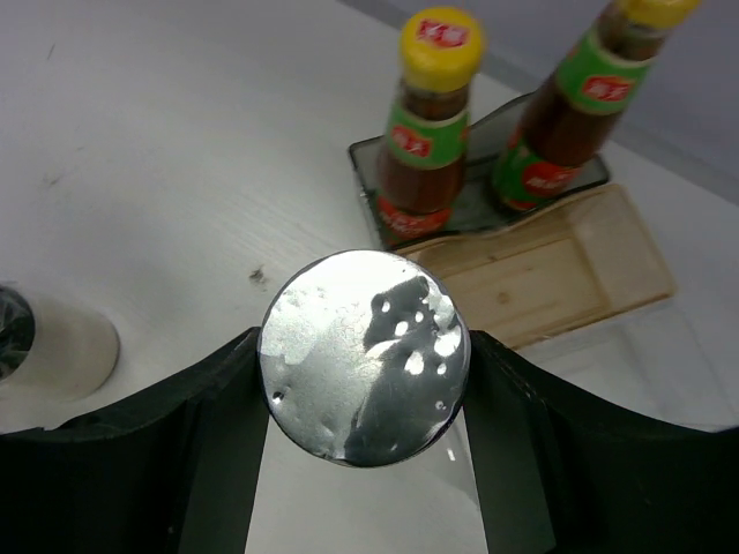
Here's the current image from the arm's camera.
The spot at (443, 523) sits 295 mm from the camera.
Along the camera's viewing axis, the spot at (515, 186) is 315 mm out.
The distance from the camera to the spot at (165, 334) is 332 mm.
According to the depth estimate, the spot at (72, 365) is 278 mm from the camera.
